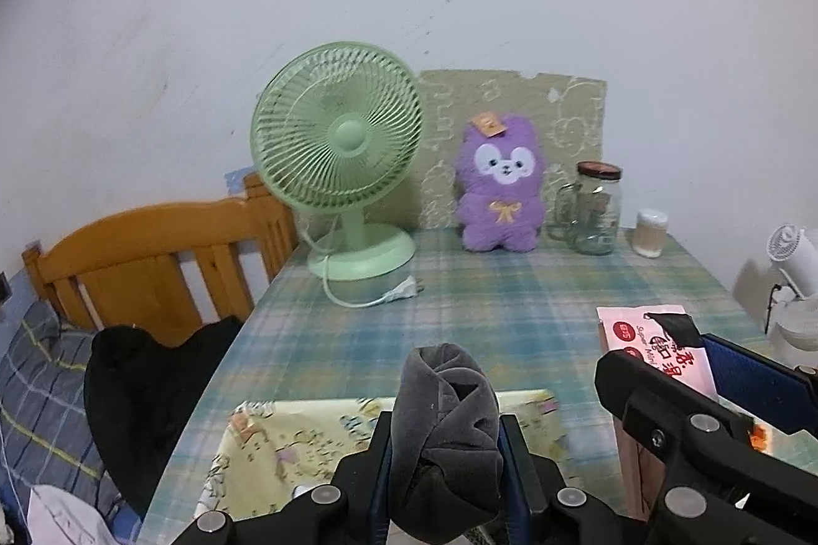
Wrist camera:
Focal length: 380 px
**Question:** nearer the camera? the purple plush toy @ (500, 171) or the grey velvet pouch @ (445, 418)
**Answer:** the grey velvet pouch

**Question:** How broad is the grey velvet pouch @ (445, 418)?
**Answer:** approx. 28 mm

